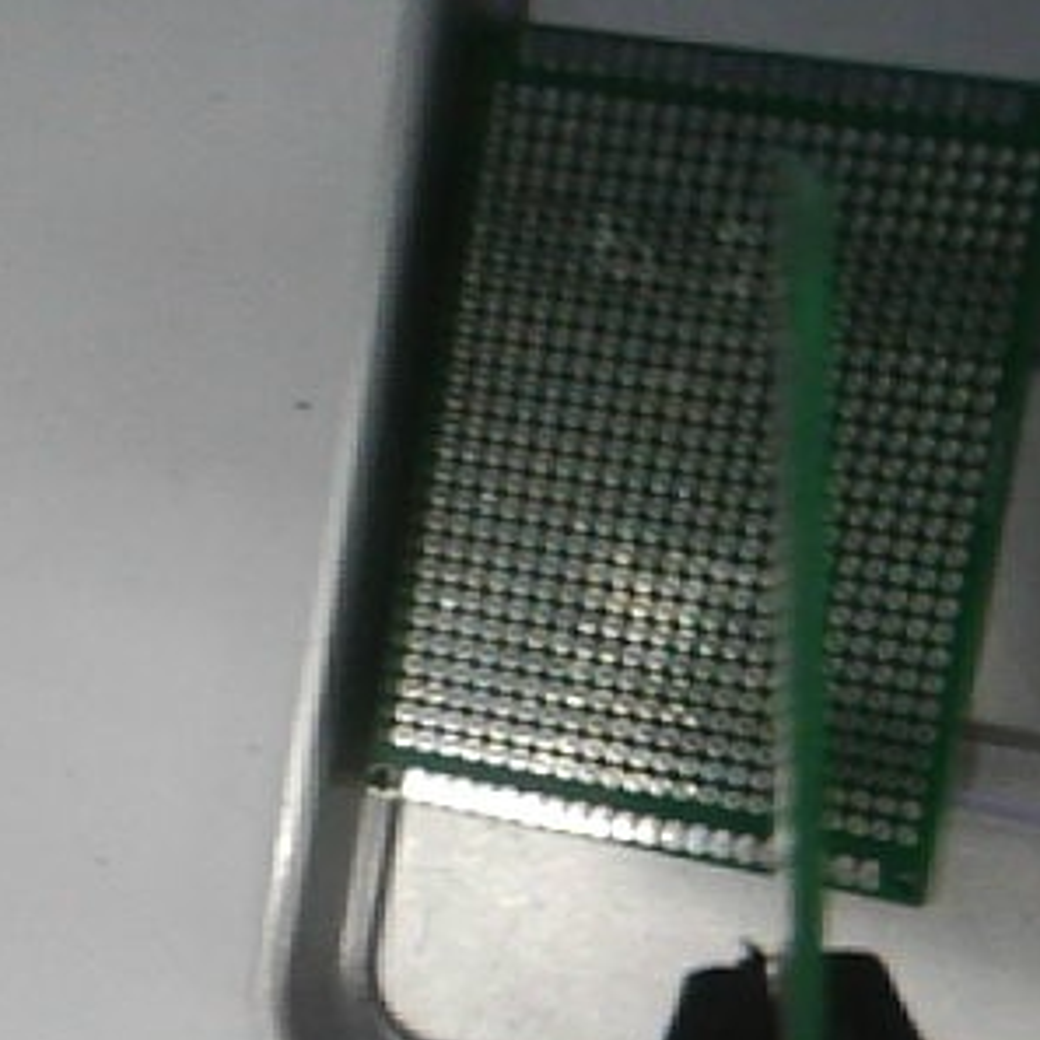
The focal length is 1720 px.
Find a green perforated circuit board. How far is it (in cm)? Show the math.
Pixel: (583, 628)
Edge pixels: (664, 847), (775, 57)
Size in pixels = sqrt((775 - 664)^2 + (847 - 57)^2) = 798 px
Real size ≈ 8.1 cm
Depth = focal length * real size / size in pixels = 1720 * 8.1 / 798 = 17.5 cm
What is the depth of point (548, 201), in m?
0.178
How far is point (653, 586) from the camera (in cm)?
17.8
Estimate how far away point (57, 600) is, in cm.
19.5
